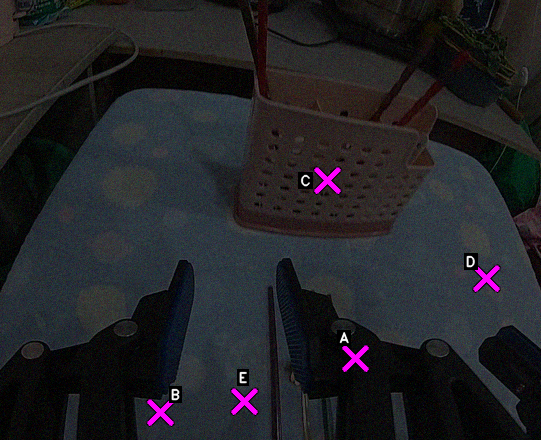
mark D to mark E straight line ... 333 millimeters
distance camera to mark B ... 202 millimeters
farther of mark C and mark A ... mark C
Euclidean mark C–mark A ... 218 millimeters
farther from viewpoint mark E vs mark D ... mark D
